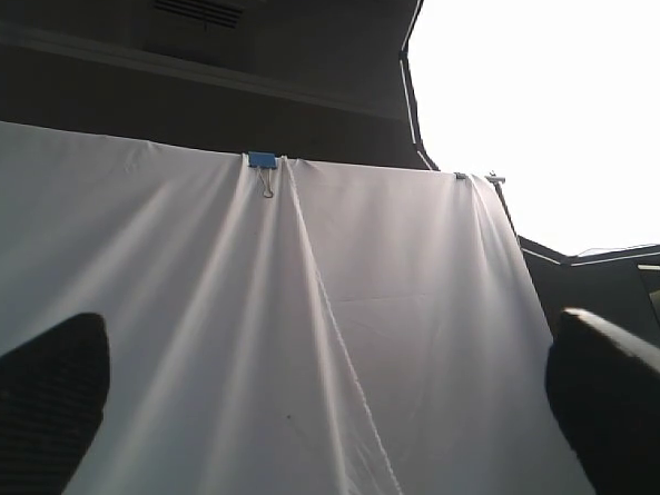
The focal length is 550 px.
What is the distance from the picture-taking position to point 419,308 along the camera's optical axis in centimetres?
60.5

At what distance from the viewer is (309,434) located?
50.3 cm

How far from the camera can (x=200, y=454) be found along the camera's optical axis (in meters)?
0.470

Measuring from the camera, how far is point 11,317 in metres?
0.474

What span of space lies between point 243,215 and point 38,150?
0.700ft

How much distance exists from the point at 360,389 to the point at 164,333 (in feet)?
0.634

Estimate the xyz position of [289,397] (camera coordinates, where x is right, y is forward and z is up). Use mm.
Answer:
(-37, 511, -138)

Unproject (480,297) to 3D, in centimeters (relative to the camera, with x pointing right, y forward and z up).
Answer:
(17.2, 63.3, -5.7)

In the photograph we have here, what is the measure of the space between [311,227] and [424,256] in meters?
0.139

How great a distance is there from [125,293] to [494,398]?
388 millimetres

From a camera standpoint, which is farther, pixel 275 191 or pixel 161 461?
pixel 275 191

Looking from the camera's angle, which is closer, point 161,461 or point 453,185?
point 161,461

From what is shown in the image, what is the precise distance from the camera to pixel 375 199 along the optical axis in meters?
0.655

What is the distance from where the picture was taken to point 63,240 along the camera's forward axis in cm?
52.0

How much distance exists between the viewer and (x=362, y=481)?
19.79 inches

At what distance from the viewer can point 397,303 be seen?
0.601 metres

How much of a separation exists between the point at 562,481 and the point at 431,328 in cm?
19.8

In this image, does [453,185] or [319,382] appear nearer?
[319,382]

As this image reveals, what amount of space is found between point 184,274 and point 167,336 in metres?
0.065

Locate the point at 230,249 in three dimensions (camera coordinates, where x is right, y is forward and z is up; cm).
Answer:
(-10.3, 57.0, -0.2)

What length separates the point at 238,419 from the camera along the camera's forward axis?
1.613ft
